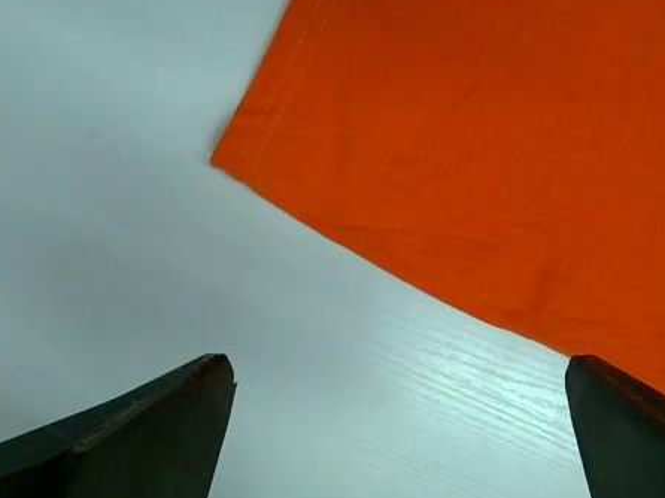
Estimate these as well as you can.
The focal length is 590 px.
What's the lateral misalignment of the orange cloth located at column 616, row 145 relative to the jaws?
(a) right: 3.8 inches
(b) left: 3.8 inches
a
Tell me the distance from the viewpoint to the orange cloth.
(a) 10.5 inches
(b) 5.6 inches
a
